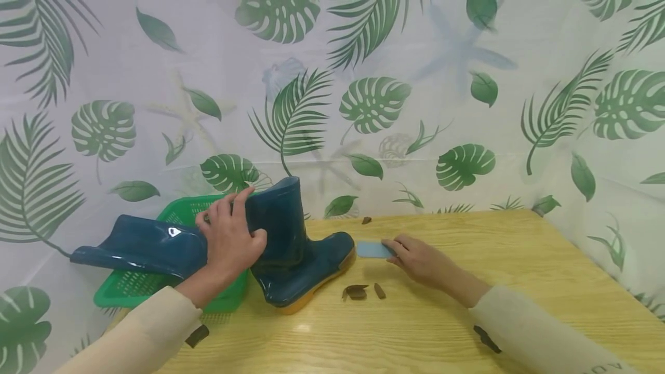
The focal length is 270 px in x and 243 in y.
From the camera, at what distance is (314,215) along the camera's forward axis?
768 millimetres

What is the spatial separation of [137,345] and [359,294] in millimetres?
374

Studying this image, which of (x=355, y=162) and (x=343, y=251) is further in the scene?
(x=355, y=162)

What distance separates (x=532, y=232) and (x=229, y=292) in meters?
0.729

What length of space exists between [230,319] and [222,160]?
0.400 meters

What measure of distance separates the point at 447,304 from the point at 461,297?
0.104 metres

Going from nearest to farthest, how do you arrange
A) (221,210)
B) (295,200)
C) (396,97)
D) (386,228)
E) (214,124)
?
(221,210)
(295,200)
(396,97)
(214,124)
(386,228)

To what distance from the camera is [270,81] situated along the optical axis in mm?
561

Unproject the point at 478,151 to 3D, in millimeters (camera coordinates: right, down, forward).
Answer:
(366, -91, 636)

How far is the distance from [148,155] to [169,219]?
18.1 cm

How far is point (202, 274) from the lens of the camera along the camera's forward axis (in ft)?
1.254

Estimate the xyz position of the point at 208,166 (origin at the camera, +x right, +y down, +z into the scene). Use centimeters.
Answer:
(-29.4, -5.5, 68.8)

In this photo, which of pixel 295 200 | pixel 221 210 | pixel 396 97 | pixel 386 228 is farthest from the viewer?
pixel 386 228

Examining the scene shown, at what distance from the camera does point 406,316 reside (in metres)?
0.502

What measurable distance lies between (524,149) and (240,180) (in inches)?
27.61

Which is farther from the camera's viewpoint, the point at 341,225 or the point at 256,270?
the point at 341,225

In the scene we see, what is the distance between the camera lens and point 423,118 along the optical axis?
58.4 cm

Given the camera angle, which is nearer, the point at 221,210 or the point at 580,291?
the point at 221,210

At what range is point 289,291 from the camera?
1.681 ft

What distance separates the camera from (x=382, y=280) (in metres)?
0.567

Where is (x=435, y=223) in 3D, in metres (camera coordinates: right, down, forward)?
(0.298, 0.111, 0.719)

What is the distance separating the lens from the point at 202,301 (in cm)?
35.6

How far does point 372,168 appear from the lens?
2.188 feet
